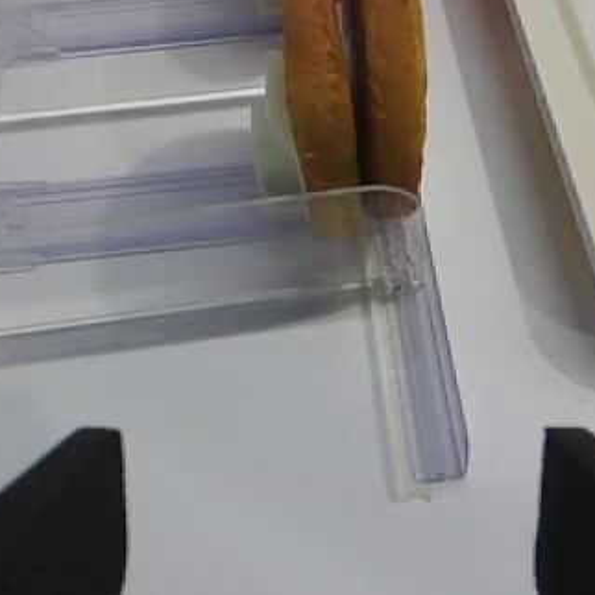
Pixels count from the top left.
**Question:** Is the gripper going to be short of the bun halves at 392,63 even after moving 98mm in the direction it points?
**Answer:** yes

**Question:** What horizontal-and-vertical displacement aligns the gripper with the bun halves at 392,63? Report lengths in millimetres. Answer in a sentence.
**Answer:** Slide 19mm right and 33mm up.

